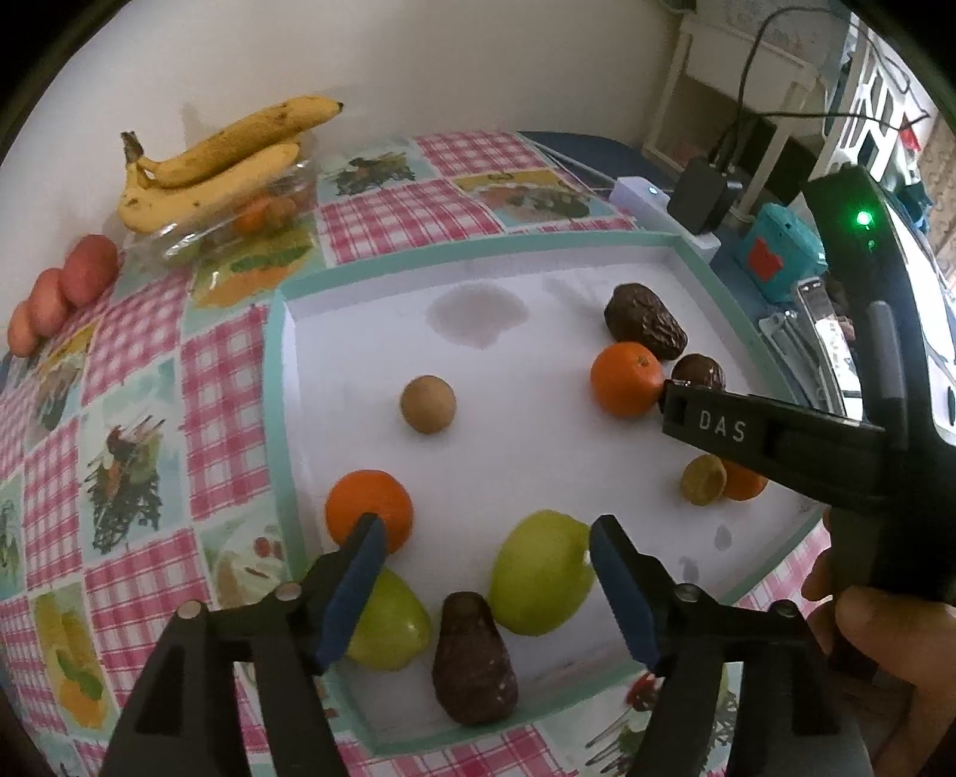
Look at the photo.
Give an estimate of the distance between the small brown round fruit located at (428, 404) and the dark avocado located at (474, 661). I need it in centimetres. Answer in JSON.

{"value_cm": 10.5}

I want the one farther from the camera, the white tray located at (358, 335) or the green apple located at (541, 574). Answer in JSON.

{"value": "white tray"}

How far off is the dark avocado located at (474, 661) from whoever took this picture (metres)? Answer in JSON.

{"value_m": 0.111}

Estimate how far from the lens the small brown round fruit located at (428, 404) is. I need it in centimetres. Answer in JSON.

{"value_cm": 15.6}

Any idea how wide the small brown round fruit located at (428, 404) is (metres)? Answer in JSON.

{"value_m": 0.025}

